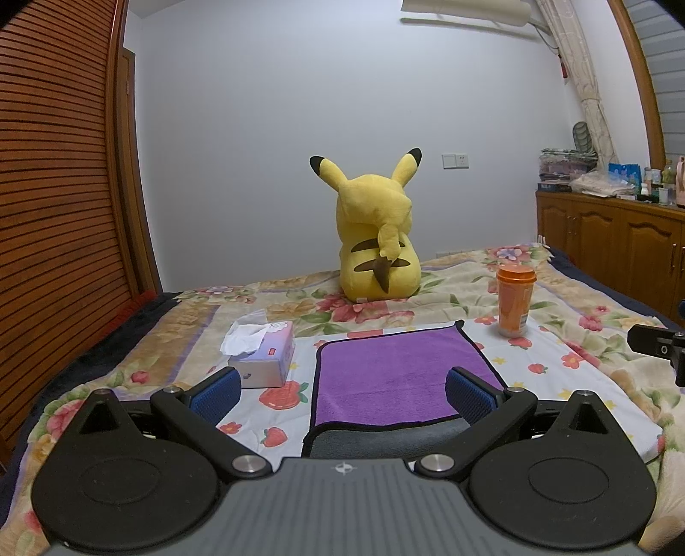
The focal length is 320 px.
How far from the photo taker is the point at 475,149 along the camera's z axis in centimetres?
170.0

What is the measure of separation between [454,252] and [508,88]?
1.21 metres

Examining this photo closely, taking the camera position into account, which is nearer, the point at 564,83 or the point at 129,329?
the point at 129,329

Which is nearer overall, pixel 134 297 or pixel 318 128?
pixel 134 297

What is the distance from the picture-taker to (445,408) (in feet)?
1.33

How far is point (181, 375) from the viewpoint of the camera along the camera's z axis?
1.892 ft

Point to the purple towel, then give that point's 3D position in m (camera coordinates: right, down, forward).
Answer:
(398,377), at (0.084, 0.128, 0.492)

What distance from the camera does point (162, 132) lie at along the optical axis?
157.1 cm

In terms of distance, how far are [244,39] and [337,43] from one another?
57.9 centimetres

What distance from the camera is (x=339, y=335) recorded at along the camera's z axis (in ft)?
2.20

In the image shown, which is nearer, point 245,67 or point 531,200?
point 245,67

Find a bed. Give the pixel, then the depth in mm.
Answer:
(600, 342), 497 mm

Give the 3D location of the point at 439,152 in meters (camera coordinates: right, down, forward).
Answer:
(0.556, -0.861, 1.709)

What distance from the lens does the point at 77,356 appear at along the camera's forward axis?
562mm

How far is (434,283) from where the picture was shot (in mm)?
975

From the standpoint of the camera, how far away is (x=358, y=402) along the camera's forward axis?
0.44 m

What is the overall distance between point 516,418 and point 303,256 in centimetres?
185.1

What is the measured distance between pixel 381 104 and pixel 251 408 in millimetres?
1767

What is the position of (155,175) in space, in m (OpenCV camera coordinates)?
(-1.210, -0.767, 1.660)
